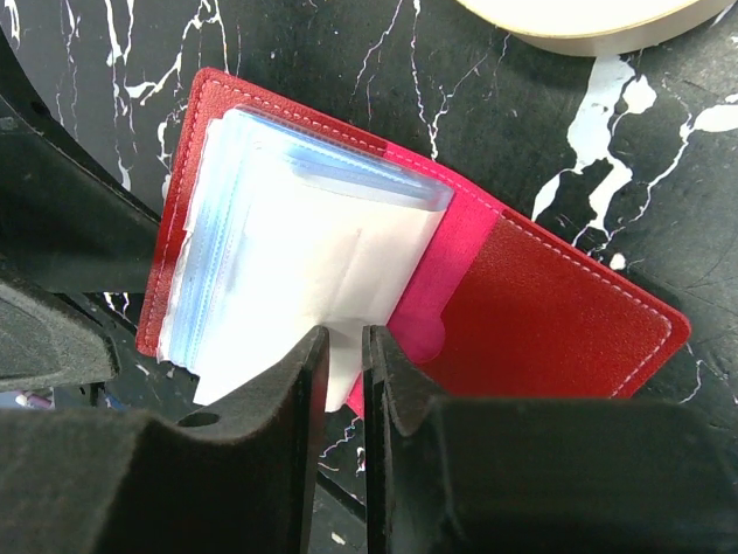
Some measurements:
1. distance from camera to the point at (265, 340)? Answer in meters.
The camera is 0.147 meters from the point at (265, 340).
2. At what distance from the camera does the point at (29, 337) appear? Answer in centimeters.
Around 10.5 centimeters.
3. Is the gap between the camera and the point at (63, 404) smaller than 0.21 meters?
nope
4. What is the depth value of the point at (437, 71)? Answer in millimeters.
Its depth is about 139 millimeters.
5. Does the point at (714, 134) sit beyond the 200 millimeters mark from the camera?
nope
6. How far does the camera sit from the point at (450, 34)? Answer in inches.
Looks like 5.3 inches.
